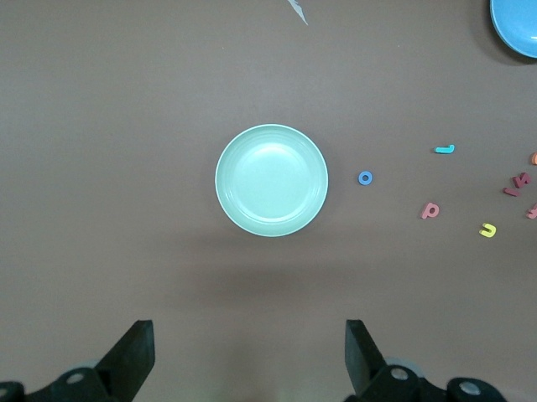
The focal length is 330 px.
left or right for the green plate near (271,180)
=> right
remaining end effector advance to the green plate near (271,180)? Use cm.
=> ~42.8 centimeters
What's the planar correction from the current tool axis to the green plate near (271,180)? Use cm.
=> 1.0 centimeters right, 6.8 centimeters up
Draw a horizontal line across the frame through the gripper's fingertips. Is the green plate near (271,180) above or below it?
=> above
